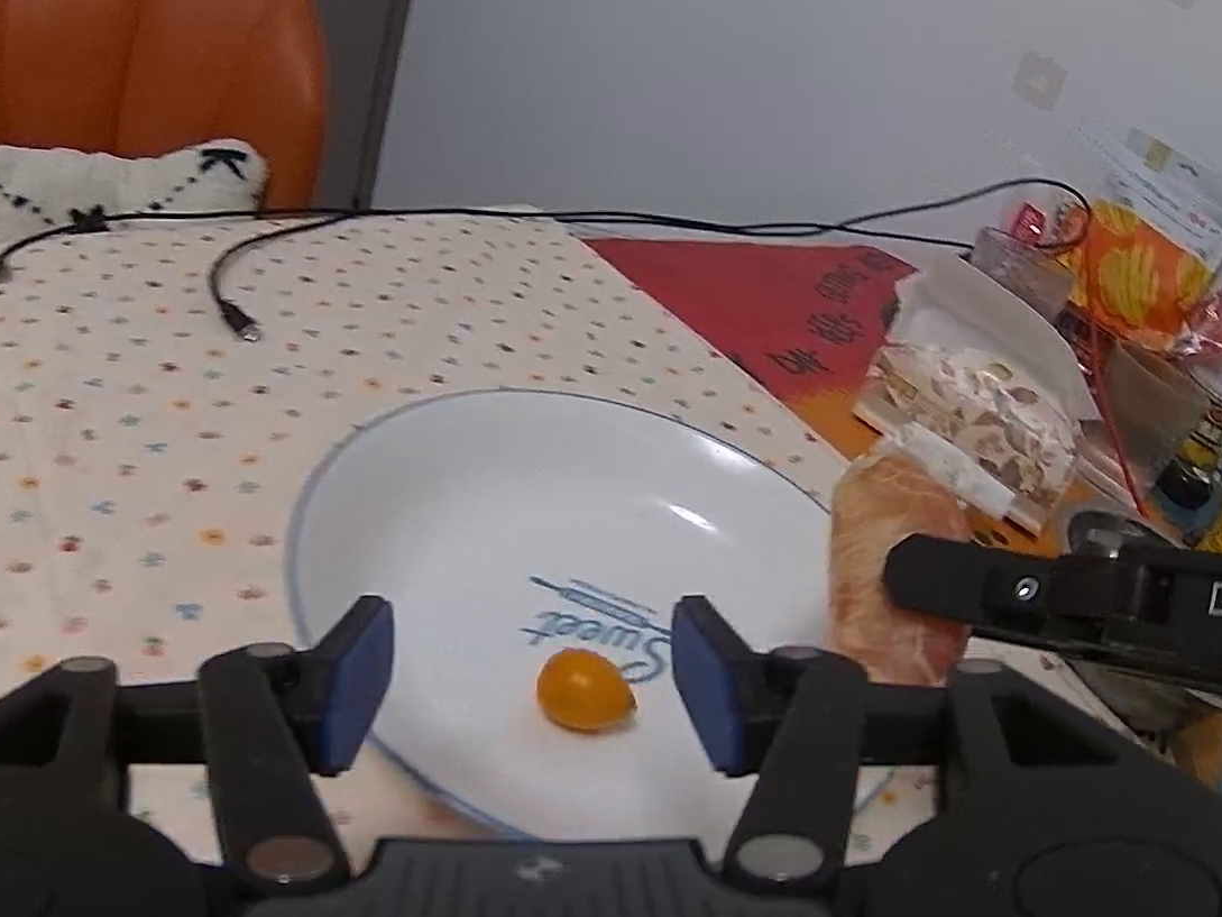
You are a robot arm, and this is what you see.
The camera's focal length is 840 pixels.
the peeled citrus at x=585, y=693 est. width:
2.6 cm
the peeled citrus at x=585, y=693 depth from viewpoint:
24.0 cm
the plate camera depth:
31.3 cm
